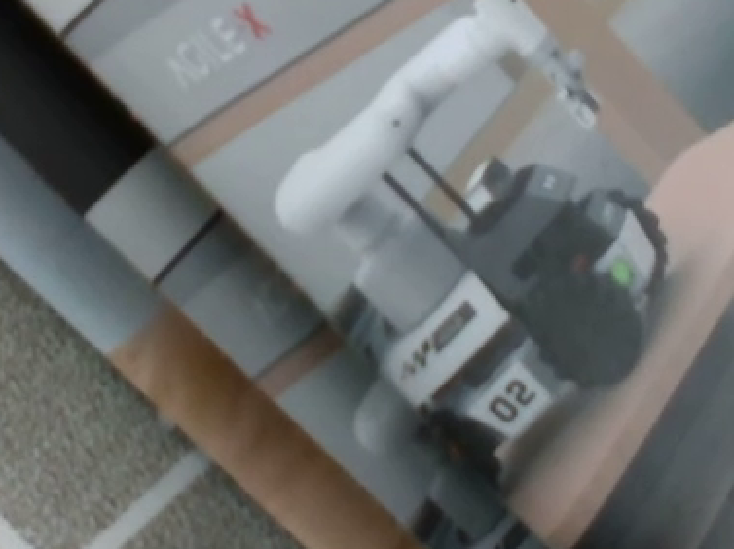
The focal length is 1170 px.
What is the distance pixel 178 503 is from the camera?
0.432ft

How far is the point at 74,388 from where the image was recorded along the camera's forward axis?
130 millimetres

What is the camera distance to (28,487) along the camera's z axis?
0.411ft

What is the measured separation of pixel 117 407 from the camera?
0.433 ft

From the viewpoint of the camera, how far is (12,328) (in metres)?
0.129

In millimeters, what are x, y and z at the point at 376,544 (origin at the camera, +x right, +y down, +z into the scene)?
(1, 31, 132)

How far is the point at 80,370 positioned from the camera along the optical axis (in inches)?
5.16

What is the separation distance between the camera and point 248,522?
0.134m

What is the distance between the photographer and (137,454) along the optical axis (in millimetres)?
131

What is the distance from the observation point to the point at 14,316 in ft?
0.426
